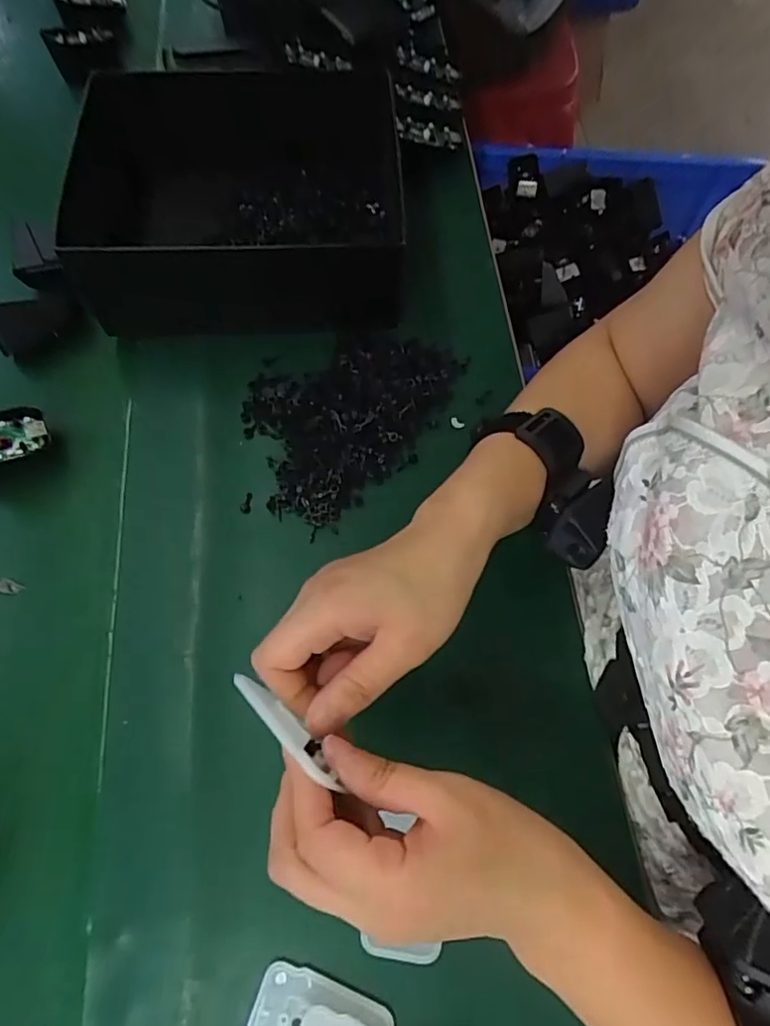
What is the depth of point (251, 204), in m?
0.421
